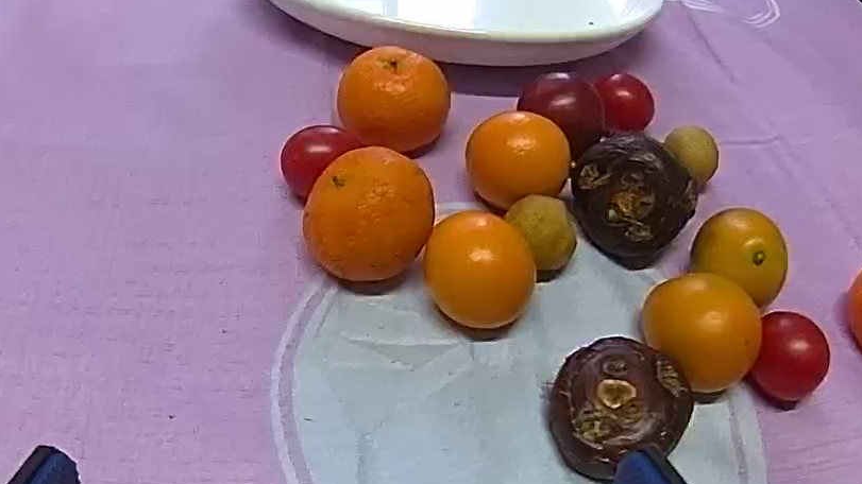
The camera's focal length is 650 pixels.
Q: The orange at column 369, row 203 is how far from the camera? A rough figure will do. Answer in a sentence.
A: It's 20 cm away.
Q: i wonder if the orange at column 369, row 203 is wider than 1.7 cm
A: Yes
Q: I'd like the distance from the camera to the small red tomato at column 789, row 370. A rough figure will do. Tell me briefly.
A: Maybe 17 cm.
